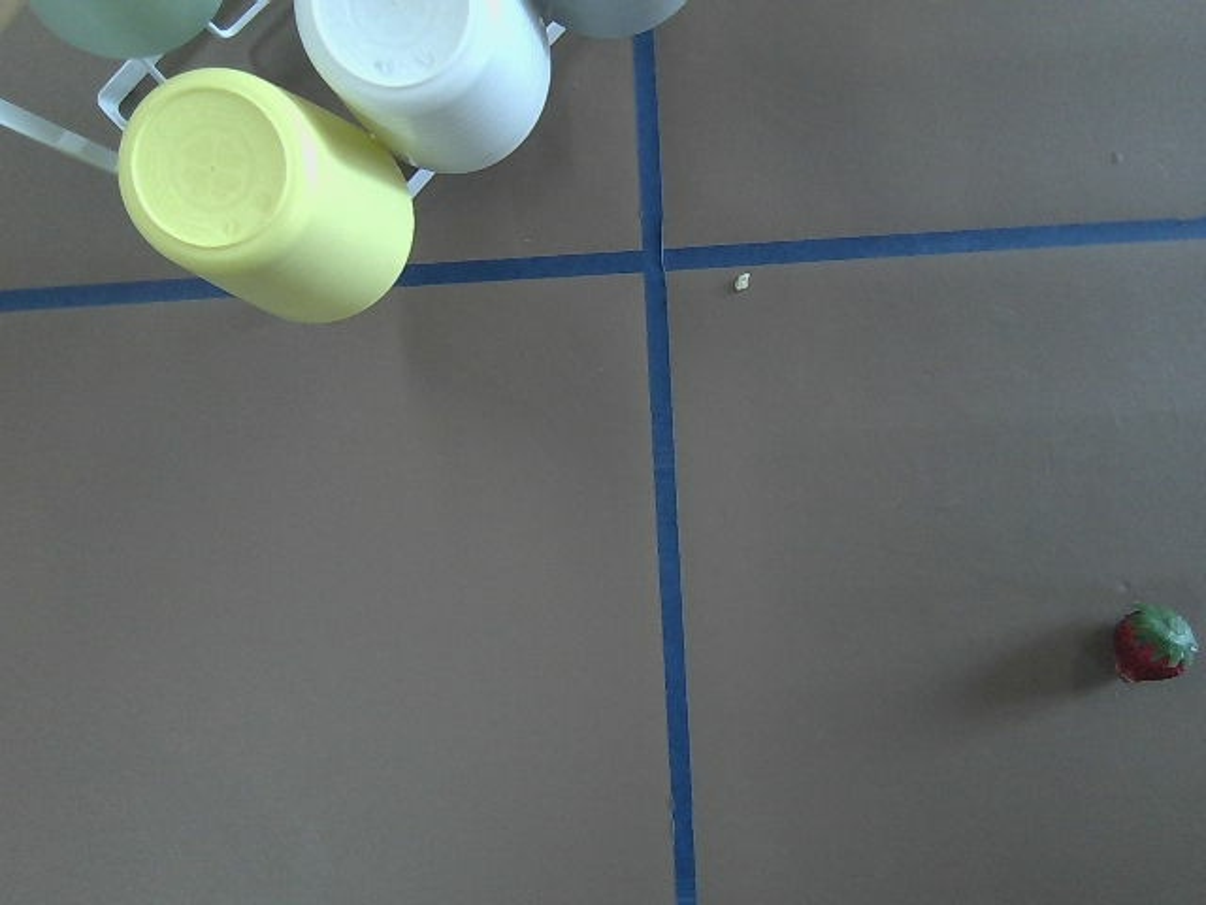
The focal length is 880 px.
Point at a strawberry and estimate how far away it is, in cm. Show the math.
Pixel: (1154, 640)
Edge pixels: (1152, 606), (1159, 680)
Size in the image = √((1159 − 1152)² + (680 − 606)²) = 74 px
Actual size ≈ 3.1 cm
Depth = focal length × actual size / size in the image = 880 × 3.1 / 74 = 36.9 cm
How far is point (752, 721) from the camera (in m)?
0.408
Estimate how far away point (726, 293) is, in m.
0.394
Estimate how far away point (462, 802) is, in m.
0.415
